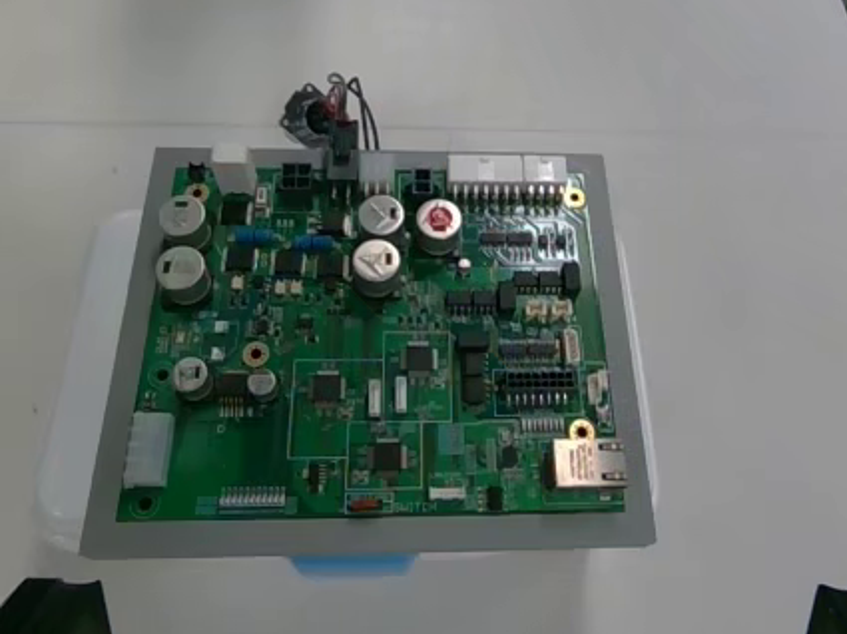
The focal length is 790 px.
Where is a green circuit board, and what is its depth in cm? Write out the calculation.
Location: (499, 369)
Endpoints: (147, 344), (603, 335)
Size in pixels = √((603 − 147)² + (344 − 335)²) = 456 px
True size ≈ 17.0 cm
Distance = focal length × true size ÷ size in pixels = 790 × 17.0 ÷ 456 = 29.5 cm
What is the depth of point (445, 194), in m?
0.319
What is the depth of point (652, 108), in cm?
54.9
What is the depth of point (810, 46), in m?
0.593
